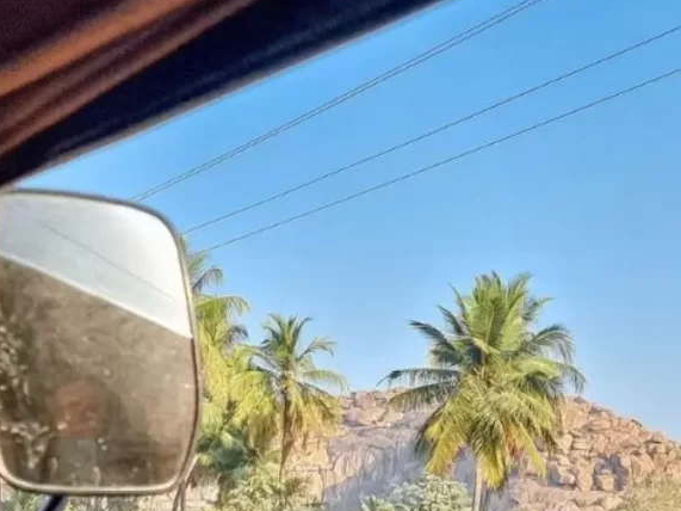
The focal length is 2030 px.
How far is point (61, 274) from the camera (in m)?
1.231
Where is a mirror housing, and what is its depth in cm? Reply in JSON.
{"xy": [88, 345], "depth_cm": 123.2}
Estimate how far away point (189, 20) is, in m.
1.221
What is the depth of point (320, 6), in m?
1.207
